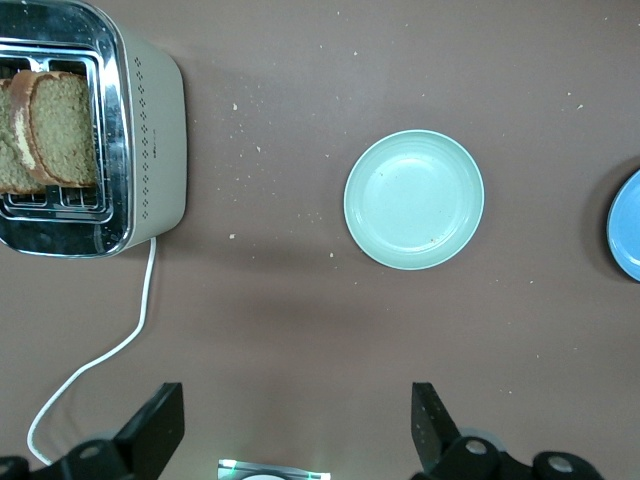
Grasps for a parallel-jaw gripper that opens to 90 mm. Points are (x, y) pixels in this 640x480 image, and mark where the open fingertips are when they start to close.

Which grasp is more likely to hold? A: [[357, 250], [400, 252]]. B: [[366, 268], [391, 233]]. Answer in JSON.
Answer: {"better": "B", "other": "slips"}

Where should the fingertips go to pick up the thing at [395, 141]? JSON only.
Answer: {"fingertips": [[415, 239], [425, 277]]}

